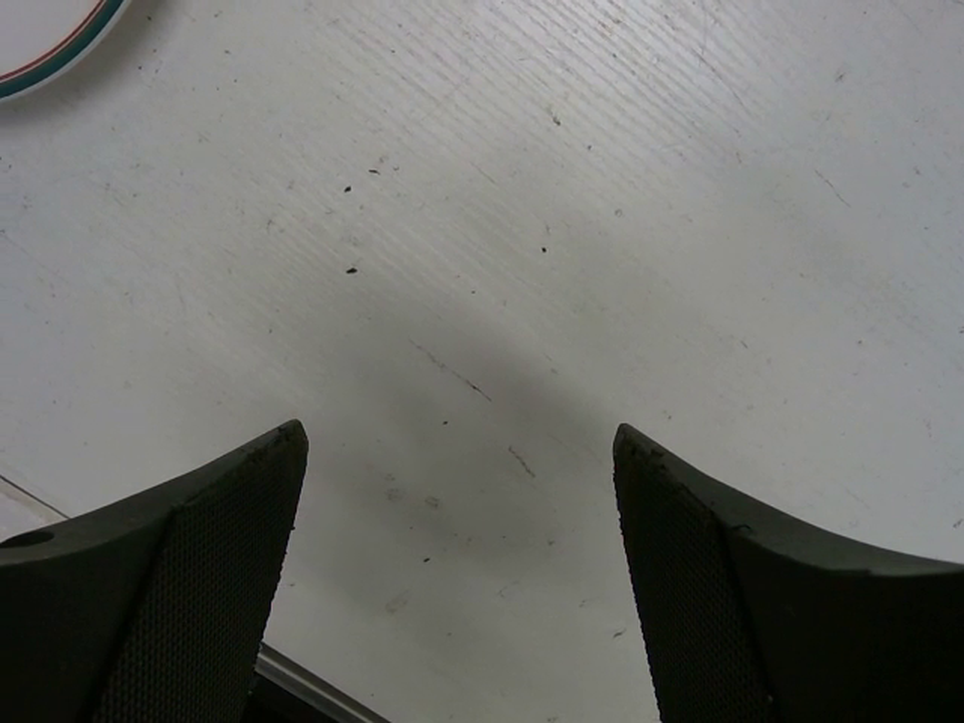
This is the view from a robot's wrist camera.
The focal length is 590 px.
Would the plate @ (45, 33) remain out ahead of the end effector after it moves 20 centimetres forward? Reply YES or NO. NO
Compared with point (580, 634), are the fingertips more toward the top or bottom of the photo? The fingertips are closer to the top edge than point (580, 634).
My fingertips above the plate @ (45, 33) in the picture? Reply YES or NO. NO.
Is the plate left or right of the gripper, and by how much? Compared with the fingertips, the plate sits off to the side by 13.0 centimetres left.
